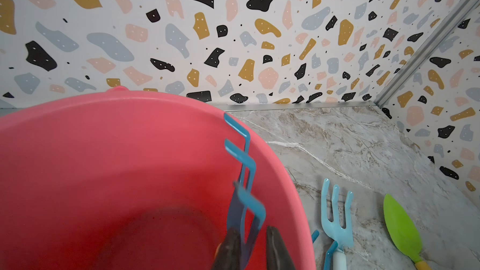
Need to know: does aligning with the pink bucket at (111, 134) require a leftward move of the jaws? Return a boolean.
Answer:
True
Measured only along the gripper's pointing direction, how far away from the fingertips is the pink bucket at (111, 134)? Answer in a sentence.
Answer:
Depth-wise, along the approach, the pink bucket at (111, 134) lies in front of the fingers by 69 mm.
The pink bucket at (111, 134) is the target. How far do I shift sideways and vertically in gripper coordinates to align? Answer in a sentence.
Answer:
Aligning the claw with the pink bucket at (111, 134) in the gripper's own frame takes 117 mm left and 22 mm up.
